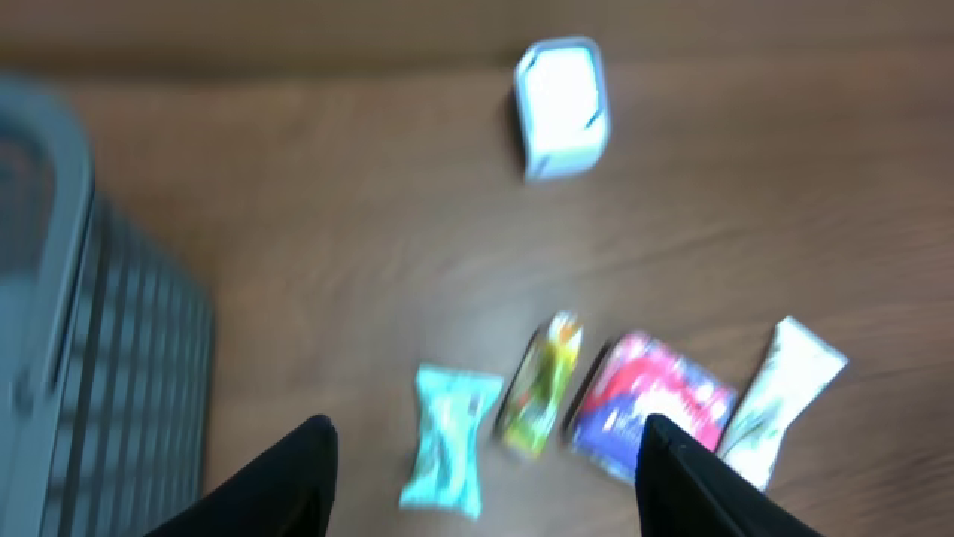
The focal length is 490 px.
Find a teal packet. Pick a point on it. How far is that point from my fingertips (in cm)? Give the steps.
Where the fingertips would meet: pixel (474, 441), depth ~ 9.5 cm
Teal packet: pixel (458, 394), depth ~ 47.9 cm
Ahead = object depth - fingertip depth = 47.9 - 9.5 = 38.4 cm
Right of the fingertips ~ -2.0 cm
Down from the fingertips ~ 8.9 cm
Straight-line distance = sqrt(ahead**2 + right**2 + down**2) = sqrt(38.4**2 + (-2.0)**2 + 8.9**2) = 39.5 cm
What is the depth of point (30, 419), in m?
0.220
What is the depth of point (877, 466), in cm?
52.1
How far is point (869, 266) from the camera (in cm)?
58.8
